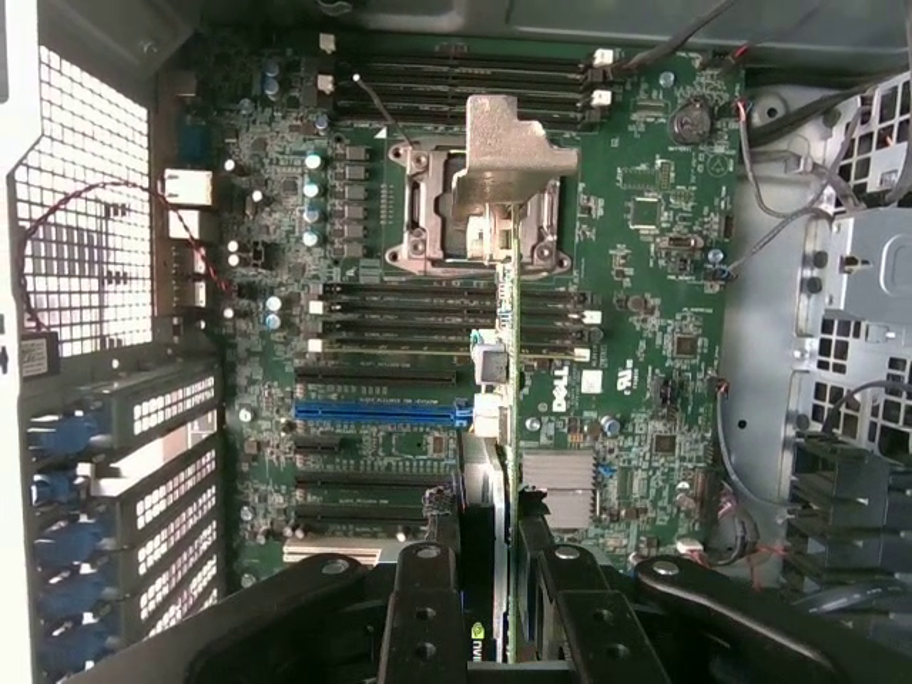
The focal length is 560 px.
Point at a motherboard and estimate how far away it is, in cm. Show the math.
Location: (359, 305)
Endpoints: (219, 307), (721, 316)
Size in the image = sqrt((721 - 219)**2 + (316 - 307)**2) = 502 px
True size ~ 28.3 cm
Distance from the camera = focal length * true size / size in the image = 560 * 28.3 / 502 = 31.6 cm
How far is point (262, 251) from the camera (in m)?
0.30
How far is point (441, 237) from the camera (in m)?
0.31
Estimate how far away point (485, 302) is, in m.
0.31
